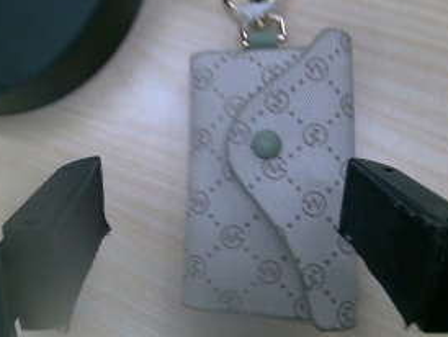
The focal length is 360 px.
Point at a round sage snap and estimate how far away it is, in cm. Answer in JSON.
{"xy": [267, 143], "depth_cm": 12.5}
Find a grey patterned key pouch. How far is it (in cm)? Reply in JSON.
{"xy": [272, 267], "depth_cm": 12.8}
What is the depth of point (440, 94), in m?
0.14
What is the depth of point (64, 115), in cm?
17.2
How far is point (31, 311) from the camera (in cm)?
6.7
